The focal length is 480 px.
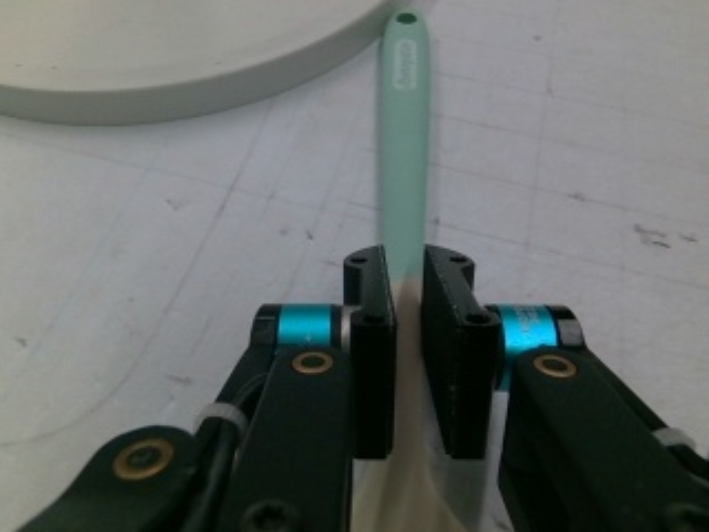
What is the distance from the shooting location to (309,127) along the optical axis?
0.144 m

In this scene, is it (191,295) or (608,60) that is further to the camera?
(608,60)

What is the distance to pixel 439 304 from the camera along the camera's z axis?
83 millimetres

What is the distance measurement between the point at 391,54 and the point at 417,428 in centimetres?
12.1

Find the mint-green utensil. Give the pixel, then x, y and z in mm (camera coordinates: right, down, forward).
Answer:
(404,134), at (15, -38, 140)

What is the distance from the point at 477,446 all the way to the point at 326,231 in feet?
0.217

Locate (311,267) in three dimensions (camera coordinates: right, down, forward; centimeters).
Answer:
(-1.1, 0.0, 11.9)

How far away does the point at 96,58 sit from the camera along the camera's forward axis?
14.2 centimetres

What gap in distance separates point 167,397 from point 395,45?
12.7 centimetres

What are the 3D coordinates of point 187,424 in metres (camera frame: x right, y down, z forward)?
(-0.035, 0.033, 0.100)

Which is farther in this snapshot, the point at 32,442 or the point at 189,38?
the point at 189,38

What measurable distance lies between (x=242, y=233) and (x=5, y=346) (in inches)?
2.32

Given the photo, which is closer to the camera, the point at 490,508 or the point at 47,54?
the point at 490,508

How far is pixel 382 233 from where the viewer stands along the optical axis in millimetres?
117

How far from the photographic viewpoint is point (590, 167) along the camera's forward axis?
0.447 feet

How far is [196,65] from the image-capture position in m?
0.140

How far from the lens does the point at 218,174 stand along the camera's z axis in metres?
0.134

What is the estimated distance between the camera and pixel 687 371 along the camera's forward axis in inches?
4.18
